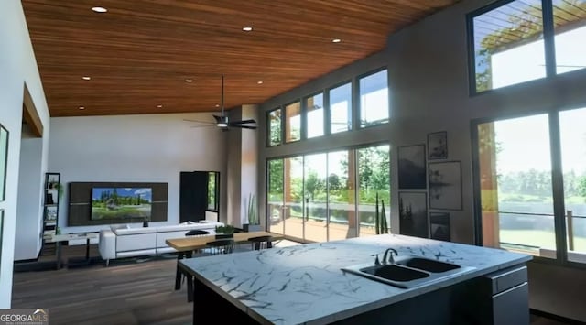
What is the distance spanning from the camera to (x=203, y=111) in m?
10.7

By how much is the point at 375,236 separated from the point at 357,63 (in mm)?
4459

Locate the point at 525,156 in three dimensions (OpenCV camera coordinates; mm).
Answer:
(2936, -81, 4449)

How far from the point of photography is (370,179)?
23.2 ft

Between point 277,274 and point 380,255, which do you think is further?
point 380,255

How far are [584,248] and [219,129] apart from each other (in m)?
9.44

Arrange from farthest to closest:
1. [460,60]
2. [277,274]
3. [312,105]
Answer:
[312,105] > [460,60] > [277,274]

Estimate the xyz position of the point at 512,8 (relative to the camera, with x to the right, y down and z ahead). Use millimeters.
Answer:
(2896, -2031, 4645)

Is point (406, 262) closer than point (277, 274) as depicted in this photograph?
No

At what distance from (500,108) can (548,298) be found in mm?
2381

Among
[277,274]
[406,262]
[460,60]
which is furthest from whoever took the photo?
[460,60]

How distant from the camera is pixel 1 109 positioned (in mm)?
2758

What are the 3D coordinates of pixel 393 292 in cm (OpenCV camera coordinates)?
(54, 70, 188)

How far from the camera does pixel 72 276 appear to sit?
228 inches

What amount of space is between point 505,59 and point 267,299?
15.3ft

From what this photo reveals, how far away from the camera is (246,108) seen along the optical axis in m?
10.6

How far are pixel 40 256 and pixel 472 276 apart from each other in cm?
831

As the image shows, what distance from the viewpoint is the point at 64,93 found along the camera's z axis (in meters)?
7.01

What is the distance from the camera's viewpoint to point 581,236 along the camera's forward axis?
3.93 m

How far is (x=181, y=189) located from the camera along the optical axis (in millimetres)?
10562

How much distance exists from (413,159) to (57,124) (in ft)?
28.8

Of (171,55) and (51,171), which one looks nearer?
(171,55)

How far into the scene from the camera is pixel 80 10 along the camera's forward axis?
3785 mm
